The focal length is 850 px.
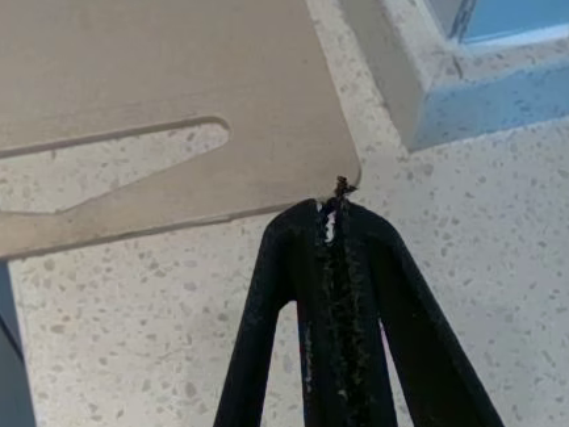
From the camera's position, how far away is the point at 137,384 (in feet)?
1.013

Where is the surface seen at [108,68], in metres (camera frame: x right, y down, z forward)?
(-0.078, -0.063, 0.375)

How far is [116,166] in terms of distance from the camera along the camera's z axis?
13.95 inches

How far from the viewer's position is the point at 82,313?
1.054 feet

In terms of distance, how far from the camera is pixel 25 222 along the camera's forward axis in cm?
33.6

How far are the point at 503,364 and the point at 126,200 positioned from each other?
16.1cm

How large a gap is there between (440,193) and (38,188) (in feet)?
0.548

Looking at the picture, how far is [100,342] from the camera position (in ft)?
1.038

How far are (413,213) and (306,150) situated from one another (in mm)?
52

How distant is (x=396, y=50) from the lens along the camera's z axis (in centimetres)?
34.9

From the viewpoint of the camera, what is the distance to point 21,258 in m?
0.331

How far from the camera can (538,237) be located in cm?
35.0

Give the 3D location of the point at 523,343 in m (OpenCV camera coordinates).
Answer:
(0.091, 0.050, 0.326)

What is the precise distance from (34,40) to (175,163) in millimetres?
91

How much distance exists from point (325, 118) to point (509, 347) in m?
0.122

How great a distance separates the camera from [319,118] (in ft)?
1.208

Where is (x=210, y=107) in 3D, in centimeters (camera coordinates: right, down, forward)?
(-3.2, -4.5, 36.8)

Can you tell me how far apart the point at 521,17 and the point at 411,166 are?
0.239 feet
